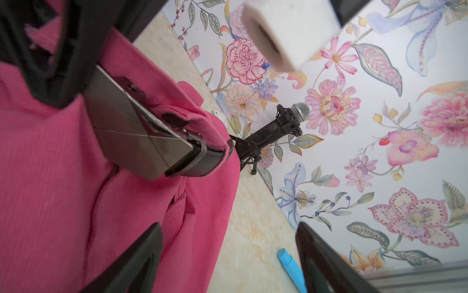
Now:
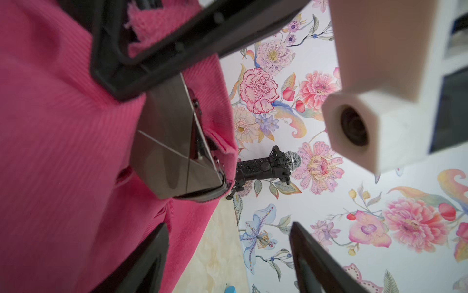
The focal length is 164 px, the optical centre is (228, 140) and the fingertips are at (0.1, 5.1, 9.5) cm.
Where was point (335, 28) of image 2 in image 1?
out of view
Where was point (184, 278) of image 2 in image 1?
[228, 252]
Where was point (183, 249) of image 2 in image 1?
[216, 226]
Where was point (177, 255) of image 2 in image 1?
[212, 232]
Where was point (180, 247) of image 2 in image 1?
[212, 225]
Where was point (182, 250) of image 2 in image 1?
[215, 227]
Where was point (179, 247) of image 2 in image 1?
[212, 226]
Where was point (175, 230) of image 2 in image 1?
[202, 212]
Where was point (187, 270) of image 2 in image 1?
[229, 244]
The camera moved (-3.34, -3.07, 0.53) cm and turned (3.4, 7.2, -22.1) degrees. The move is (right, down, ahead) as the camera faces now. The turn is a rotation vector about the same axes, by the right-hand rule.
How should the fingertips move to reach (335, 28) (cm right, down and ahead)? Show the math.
Same point in image 1: out of view, so can't triangulate
Depth ~ 7.9 cm
Right of the camera ~ 5.2 cm
Down from the camera ~ -5.0 cm
From the fingertips = (right, down, depth) - fingertips = (5.2, -5.0, 7.9) - (0.1, 5.1, 9.5) = (5.1, -10.1, -1.6) cm
Would the fingertips close on that exact spot? no
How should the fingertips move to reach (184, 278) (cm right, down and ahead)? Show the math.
Same point in image 1: (228, 252)
Lens distortion: small, but non-square pixels can throw off triangulation
Depth ~ 27.9 cm
Right of the camera ~ -7.6 cm
Down from the camera ~ 21.9 cm
From the fingertips = (right, down, depth) - fingertips = (-7.6, 21.9, 27.9) - (0.1, 5.1, 9.5) = (-7.7, 16.8, 18.4) cm
Would the fingertips close on that exact spot? no
